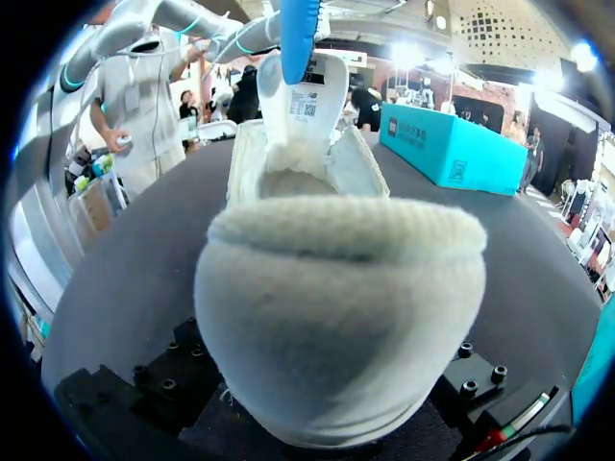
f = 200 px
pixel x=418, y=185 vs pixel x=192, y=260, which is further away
pixel x=418, y=185

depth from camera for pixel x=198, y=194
about 294 millimeters

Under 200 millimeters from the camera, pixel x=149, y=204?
no

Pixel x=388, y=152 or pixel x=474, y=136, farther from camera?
pixel x=388, y=152

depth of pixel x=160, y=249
about 186 millimeters

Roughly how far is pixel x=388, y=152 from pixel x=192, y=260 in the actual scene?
about 522 millimeters

